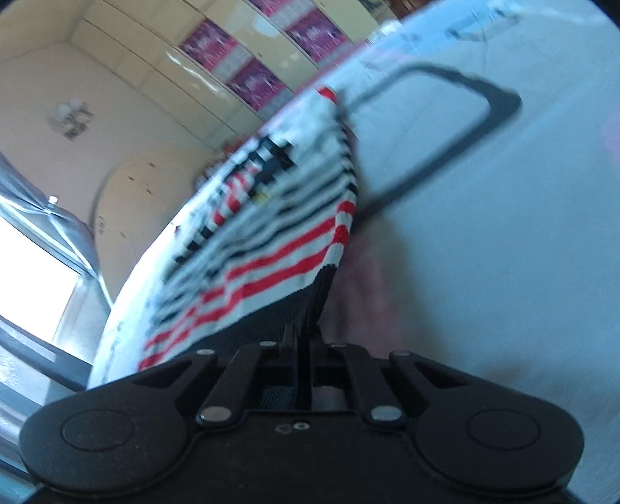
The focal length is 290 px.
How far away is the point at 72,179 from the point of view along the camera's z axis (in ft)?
4.358

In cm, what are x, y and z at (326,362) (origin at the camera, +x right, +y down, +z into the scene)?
(0.8, 3.1, 9.0)

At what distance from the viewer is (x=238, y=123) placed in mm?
2629

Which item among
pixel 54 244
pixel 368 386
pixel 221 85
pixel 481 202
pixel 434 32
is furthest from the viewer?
pixel 221 85

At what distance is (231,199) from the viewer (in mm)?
460

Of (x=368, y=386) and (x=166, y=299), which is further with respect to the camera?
(x=166, y=299)

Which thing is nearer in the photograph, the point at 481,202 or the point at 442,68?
the point at 481,202

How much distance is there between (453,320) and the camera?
0.442ft

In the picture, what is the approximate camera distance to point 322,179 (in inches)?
11.64

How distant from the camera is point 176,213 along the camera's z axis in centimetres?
187.6

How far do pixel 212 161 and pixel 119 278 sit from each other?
114.5 centimetres

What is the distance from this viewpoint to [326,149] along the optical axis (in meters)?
0.332

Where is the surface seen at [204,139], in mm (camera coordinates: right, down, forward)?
(-1011, -1303, 2709)

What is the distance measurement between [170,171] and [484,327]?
233.0 cm

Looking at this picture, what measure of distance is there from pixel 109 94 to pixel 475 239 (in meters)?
2.916

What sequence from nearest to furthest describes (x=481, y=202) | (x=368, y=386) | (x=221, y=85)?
(x=368, y=386) → (x=481, y=202) → (x=221, y=85)

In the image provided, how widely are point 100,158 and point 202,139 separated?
52.63 inches

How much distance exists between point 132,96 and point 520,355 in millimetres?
3110

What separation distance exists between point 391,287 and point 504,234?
0.252 feet

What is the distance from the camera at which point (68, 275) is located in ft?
3.871

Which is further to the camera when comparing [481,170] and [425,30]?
[425,30]

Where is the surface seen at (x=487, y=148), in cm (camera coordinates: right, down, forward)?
(13.2, -8.4, 16.5)

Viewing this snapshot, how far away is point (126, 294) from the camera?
87.3 cm
